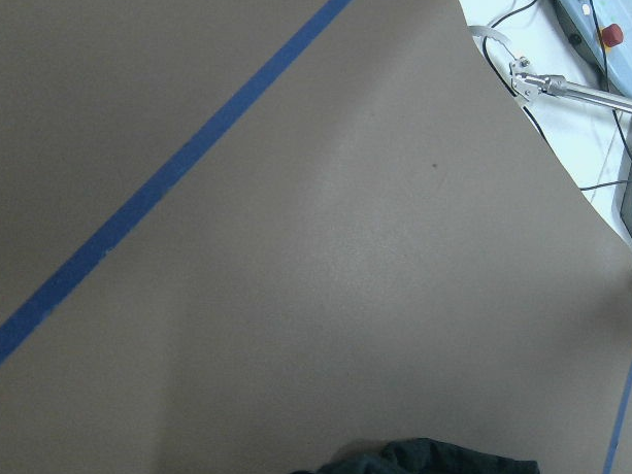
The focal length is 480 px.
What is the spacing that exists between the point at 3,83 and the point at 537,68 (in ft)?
2.008

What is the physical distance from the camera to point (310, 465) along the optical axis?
24.5cm

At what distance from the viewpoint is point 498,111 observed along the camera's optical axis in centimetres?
38.0

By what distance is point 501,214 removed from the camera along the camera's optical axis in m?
0.361

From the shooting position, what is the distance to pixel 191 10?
0.251 meters

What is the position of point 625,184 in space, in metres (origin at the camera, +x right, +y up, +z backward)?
(0.446, 0.075, -0.691)

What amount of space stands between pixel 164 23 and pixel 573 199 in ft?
1.164

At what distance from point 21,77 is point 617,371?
475 mm

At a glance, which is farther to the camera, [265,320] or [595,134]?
[595,134]

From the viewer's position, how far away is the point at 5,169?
19.5cm

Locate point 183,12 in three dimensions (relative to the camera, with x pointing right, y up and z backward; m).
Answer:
(-0.069, 0.116, -0.248)

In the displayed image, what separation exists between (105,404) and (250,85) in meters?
0.174

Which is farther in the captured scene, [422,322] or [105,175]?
[422,322]

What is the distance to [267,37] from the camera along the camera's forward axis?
273 mm

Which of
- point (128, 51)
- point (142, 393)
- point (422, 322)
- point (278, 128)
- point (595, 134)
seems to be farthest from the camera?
point (595, 134)

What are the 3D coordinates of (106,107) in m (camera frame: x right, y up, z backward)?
(-0.096, 0.059, -0.220)

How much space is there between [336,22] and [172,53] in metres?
0.113

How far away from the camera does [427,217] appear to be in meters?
0.319

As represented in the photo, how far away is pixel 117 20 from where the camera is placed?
0.752ft

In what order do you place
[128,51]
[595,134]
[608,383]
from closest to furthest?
1. [128,51]
2. [608,383]
3. [595,134]

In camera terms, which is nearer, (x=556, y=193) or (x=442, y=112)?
(x=442, y=112)

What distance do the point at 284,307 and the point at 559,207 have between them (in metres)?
0.275

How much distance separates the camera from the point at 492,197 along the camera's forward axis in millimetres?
358
